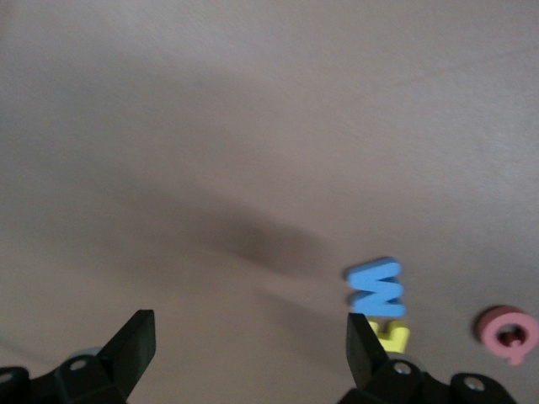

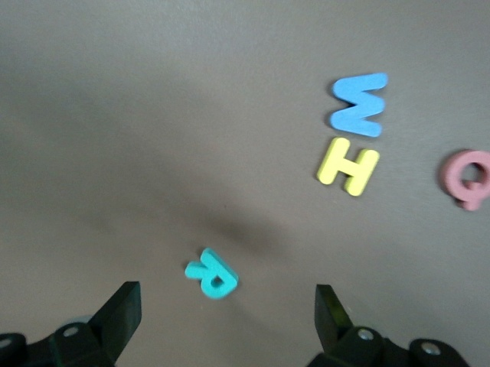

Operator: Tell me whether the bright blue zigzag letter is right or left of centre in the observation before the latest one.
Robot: Right.
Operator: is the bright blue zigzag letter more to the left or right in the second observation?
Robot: Right.
